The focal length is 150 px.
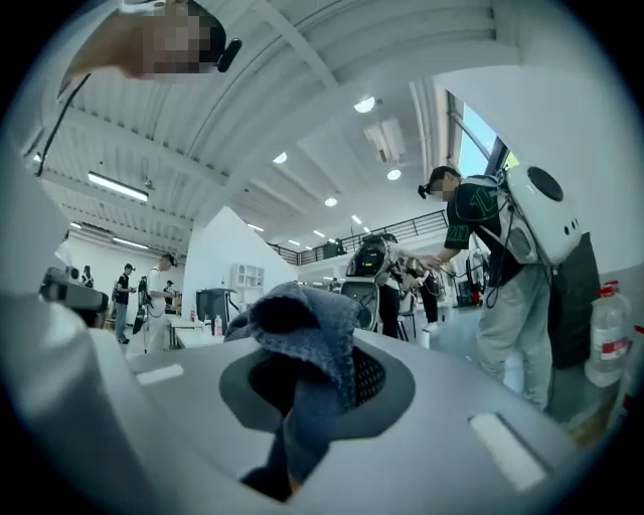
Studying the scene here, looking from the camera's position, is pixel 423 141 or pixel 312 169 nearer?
pixel 423 141

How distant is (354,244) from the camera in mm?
7244

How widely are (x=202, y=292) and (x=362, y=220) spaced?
21.892 feet

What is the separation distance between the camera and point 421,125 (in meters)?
2.885

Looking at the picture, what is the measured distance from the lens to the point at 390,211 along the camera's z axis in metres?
6.348

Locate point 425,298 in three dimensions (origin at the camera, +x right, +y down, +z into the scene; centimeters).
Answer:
(192.2, 88.1, 247.7)

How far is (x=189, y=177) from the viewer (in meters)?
1.789

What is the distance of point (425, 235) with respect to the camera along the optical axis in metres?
5.332

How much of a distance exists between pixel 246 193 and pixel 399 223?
7175 mm

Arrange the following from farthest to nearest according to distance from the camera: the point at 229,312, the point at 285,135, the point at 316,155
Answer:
the point at 316,155 > the point at 229,312 > the point at 285,135

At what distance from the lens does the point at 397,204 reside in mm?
6166

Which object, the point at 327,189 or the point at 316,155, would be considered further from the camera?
the point at 327,189

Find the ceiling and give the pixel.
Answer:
(302, 91)

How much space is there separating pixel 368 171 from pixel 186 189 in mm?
6442

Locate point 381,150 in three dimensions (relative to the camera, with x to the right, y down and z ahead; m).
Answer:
(1.778, -3.064, 3.922)

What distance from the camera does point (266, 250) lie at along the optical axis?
16.741 feet

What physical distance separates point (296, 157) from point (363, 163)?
2746 millimetres

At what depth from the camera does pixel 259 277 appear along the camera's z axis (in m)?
4.491
